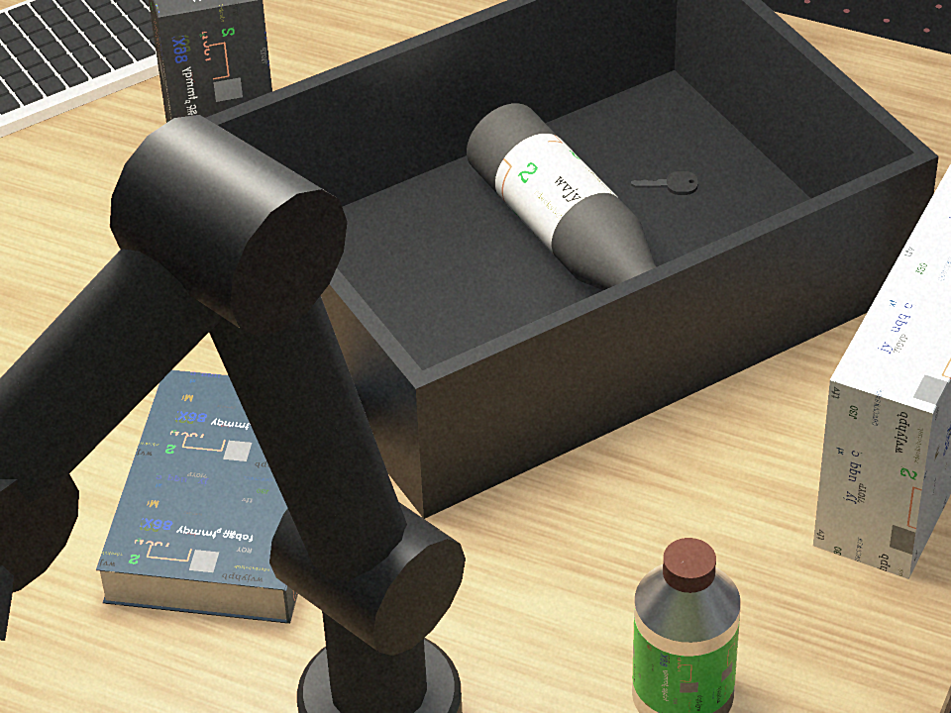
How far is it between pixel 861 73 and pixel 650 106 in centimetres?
16.7

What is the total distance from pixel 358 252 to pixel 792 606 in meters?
0.430

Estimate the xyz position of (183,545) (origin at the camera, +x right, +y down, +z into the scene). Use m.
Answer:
(-0.181, 0.117, 1.577)

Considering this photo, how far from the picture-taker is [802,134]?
1807 millimetres

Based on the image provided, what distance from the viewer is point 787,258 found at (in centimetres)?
166.5

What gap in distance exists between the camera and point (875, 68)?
1.940 m

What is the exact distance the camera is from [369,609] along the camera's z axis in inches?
53.74

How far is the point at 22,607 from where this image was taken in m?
1.588

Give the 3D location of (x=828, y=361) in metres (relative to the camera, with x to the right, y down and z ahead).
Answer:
(0.239, 0.004, 1.720)

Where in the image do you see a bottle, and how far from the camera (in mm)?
(559,197), 1757 mm

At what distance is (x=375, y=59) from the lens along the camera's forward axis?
177.2 centimetres

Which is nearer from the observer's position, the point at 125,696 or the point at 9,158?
the point at 125,696

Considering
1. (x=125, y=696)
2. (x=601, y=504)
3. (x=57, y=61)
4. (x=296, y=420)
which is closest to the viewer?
(x=296, y=420)

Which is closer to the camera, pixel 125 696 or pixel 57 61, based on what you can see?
pixel 125 696

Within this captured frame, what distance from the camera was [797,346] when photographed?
5.681 feet

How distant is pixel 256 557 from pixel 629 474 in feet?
0.834

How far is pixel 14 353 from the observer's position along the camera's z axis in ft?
5.732

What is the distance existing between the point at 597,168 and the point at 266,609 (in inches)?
18.43

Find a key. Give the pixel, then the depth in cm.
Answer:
[673, 183], 184.3 cm
